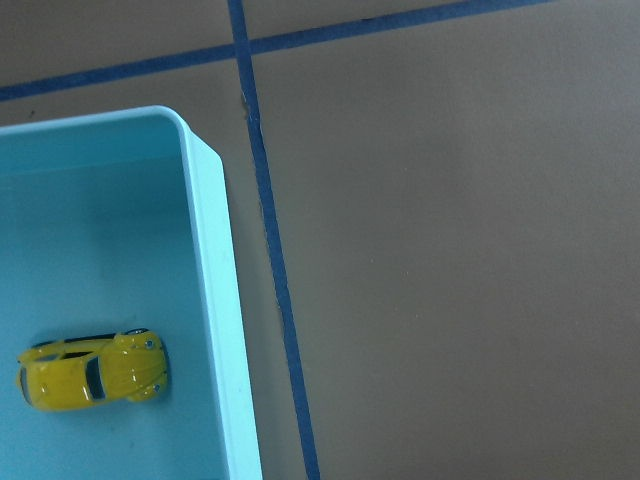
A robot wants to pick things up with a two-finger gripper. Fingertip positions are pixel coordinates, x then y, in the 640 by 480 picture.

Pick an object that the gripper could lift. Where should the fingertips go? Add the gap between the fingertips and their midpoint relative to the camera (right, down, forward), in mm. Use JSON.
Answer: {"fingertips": [[87, 324], [96, 409]], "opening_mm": 64, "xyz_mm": [-168, 95, 339]}

